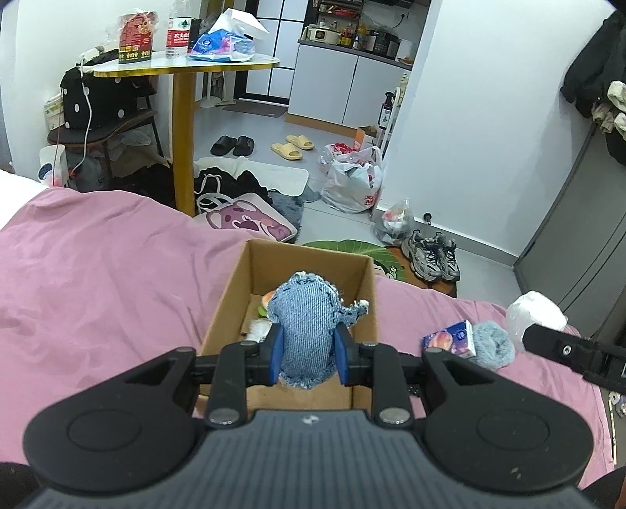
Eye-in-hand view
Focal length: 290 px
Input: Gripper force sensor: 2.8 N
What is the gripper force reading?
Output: The gripper force reading is 2.8 N.
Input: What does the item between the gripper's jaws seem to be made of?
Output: It seems to be made of denim fabric.
Input: Quick sanity check: the blue denim soft toy seen at (309, 325) more than 0.08 m out from the camera?
Output: Yes
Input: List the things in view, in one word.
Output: Bed, box, table, chair, shoes, slippers, bags, cabinets, gripper.
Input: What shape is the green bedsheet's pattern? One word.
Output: Pink.
